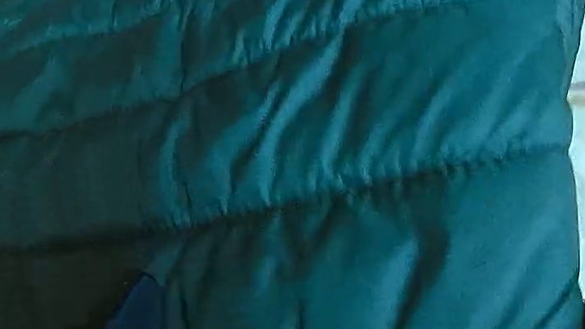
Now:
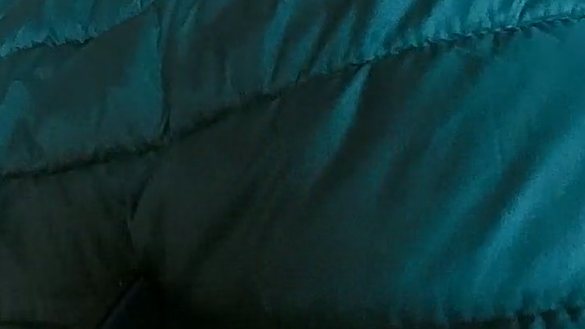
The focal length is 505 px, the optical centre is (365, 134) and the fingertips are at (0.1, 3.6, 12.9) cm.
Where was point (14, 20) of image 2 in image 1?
[38, 20]
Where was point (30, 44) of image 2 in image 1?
[61, 36]
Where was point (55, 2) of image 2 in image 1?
[81, 5]
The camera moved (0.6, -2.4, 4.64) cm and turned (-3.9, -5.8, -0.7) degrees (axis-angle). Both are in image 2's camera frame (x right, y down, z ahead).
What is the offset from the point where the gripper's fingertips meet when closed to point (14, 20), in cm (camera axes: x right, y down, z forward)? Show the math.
In image 1: (38, 20)
Lens distortion: too large to triangulate
Depth ≈ 14.3 cm
Right of the camera ≈ -12.4 cm
Down from the camera ≈ -4.0 cm
From the fingertips = (right, down, depth) - fingertips = (-12.4, -4.0, 14.3) - (0.1, 3.6, 12.9) = (-12.5, -7.6, 1.4) cm
Between the fingers? no
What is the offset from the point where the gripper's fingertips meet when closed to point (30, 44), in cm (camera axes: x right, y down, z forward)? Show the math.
In image 1: (61, 36)
Lens distortion: too large to triangulate
Depth ≈ 13.5 cm
Right of the camera ≈ -10.8 cm
Down from the camera ≈ -2.9 cm
From the fingertips = (right, down, depth) - fingertips = (-10.8, -2.9, 13.5) - (0.1, 3.6, 12.9) = (-10.9, -6.5, 0.6) cm
Between the fingers? no
